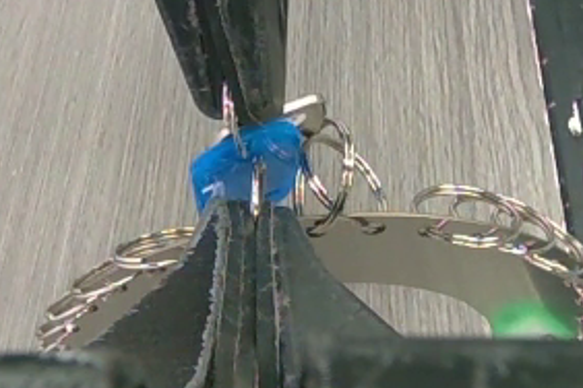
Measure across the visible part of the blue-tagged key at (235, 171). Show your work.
Physical size ≈ 2.1 cm
Edge pixels: (193, 182), (302, 154)
Size in pixels = √((302 − 193)² + (182 − 154)²) = 113 px
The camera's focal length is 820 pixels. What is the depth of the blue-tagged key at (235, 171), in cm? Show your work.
Distance = focal length × physical size / size in pixels = 820 × 2.1 / 113 = 15.2 cm
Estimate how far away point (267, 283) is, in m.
0.102
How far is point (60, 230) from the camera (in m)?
0.342
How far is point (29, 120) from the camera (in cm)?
38.4
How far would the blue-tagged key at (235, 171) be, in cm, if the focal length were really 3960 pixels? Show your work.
Distance = focal length × physical size / size in pixels = 3960 × 2.1 / 113 = 73.6 cm
